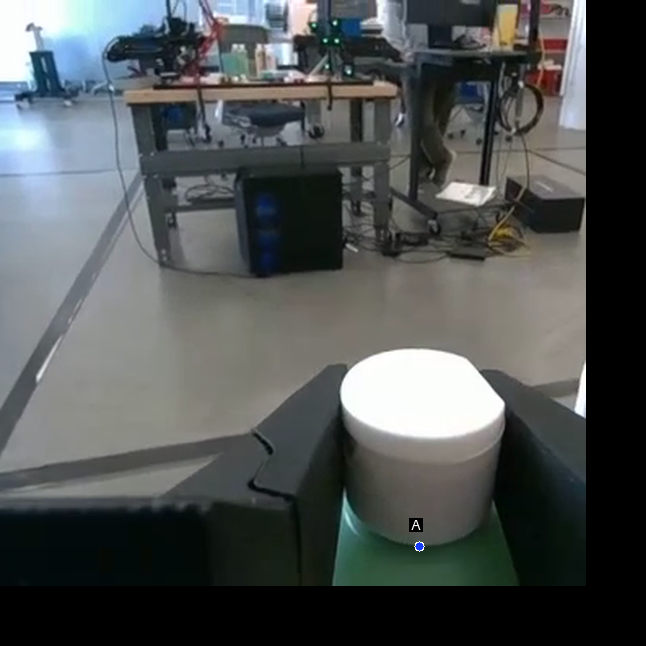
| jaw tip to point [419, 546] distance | 3.3 cm |
